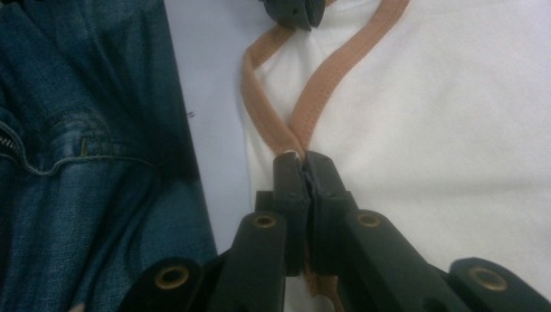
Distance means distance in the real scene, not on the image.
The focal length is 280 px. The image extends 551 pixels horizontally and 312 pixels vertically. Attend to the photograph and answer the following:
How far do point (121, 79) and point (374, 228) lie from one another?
0.22m

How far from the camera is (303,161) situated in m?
0.10

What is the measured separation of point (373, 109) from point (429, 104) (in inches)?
0.98

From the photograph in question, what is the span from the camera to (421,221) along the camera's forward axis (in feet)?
0.37

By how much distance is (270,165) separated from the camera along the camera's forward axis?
0.12 meters

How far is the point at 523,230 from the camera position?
0.11 metres

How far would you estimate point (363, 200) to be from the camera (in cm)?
9.8

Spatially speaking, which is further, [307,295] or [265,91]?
[265,91]

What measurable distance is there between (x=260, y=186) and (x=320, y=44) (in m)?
0.07

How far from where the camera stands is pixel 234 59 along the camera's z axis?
138 millimetres

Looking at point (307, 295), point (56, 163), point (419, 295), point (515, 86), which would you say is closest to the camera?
point (419, 295)

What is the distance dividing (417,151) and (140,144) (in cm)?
18.6

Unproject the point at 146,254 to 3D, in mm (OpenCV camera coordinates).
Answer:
(-83, 63, 180)

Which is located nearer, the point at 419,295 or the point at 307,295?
the point at 419,295

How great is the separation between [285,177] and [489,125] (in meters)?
0.10

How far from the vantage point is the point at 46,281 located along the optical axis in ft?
0.51

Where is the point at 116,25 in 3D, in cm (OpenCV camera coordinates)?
(-12.2, -10.1, 21.6)

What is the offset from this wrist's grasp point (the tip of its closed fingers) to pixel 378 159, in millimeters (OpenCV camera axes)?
(33, -5, 2)

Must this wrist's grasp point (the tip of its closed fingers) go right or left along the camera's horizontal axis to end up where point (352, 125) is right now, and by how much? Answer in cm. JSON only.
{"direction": "right", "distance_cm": 2.5}

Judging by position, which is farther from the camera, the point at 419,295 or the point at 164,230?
the point at 164,230

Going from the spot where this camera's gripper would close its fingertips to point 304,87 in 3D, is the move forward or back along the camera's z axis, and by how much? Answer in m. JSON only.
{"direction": "forward", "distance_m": 0.018}

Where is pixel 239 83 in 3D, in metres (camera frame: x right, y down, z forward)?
(-0.017, -0.034, 0.134)

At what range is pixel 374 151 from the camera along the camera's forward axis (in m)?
0.12

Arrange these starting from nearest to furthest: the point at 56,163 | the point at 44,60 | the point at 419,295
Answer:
the point at 419,295 → the point at 56,163 → the point at 44,60

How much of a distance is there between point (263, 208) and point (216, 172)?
5.2 centimetres

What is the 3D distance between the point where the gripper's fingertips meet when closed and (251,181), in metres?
0.02

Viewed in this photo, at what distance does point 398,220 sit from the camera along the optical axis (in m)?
0.11
